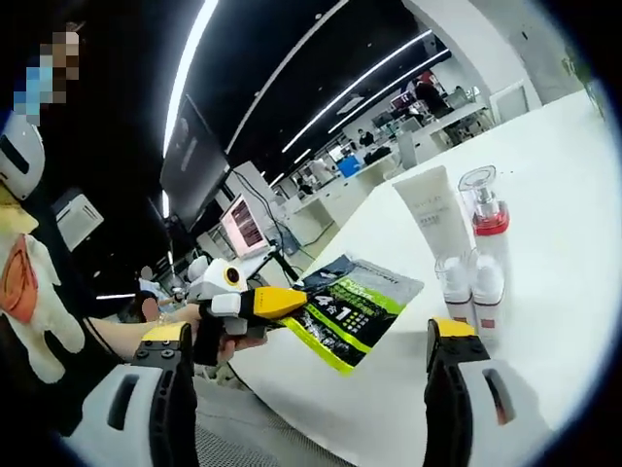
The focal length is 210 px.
In camera coordinates, the green-and-black pouch at (352, 307) has a depth of 0.5 ft.
Weighing the spot at (250, 71) against the spot at (242, 198) for camera distance, the nearer is the spot at (242, 198).
A straight line from the spot at (250, 71) to the green-and-black pouch at (352, 307) would be 10.1 ft long.
The spot at (403, 150) has a depth from the camera of 6.3 ft.
Along the camera's viewing axis, the spot at (442, 128) is 5.6 ft out.
The 3D distance between the spot at (442, 128) and the spot at (242, 198) comes to 7.4 ft.
Checking the spot at (310, 398) against the spot at (427, 154), the farther from the camera turns out to be the spot at (427, 154).
The distance between the lens and the spot at (226, 86) is 6.9 ft.
